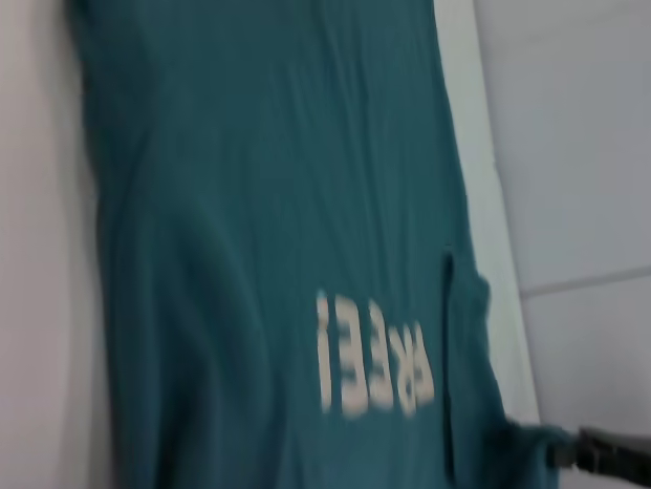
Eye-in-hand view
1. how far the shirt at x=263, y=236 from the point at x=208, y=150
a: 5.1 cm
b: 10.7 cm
a
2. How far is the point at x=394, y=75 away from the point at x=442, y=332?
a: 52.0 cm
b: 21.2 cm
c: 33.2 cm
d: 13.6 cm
b
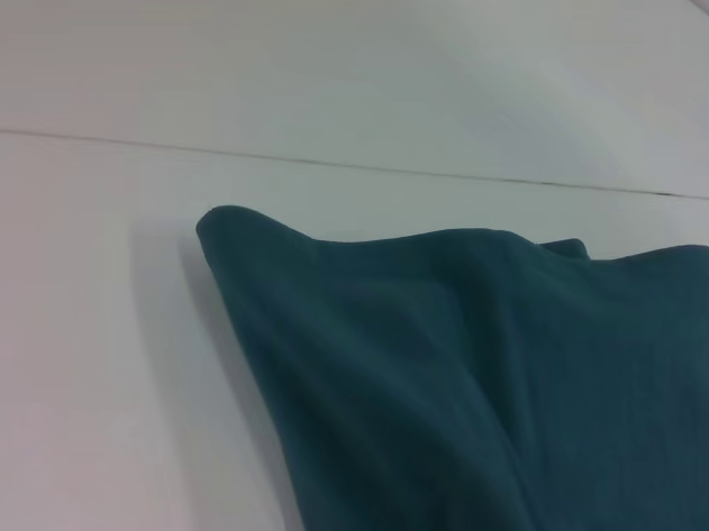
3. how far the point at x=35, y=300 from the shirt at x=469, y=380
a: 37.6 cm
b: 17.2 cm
b
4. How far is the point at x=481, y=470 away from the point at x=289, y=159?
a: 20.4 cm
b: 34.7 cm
a
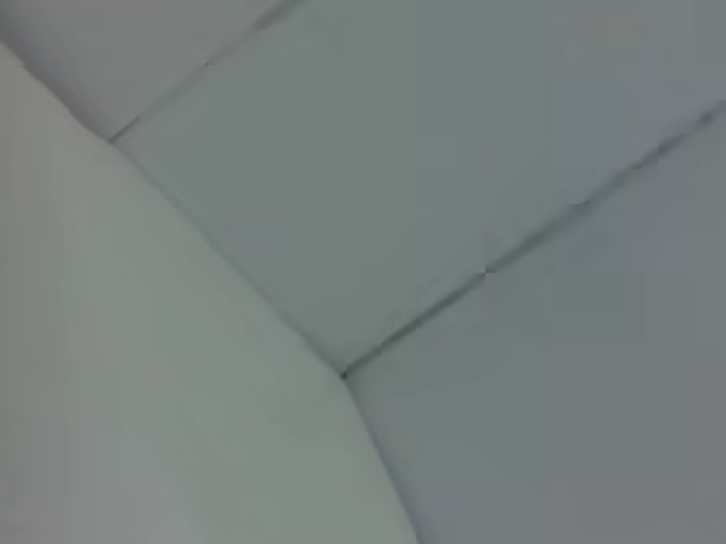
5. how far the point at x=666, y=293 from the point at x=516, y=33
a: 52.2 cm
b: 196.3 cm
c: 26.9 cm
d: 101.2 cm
c
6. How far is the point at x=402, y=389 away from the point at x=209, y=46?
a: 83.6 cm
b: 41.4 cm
b
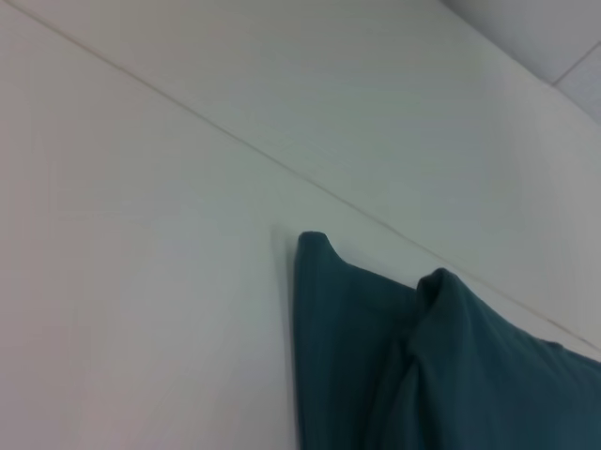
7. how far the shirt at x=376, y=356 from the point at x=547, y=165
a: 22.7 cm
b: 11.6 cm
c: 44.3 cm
c
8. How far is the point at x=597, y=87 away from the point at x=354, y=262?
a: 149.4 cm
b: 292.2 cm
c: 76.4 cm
c
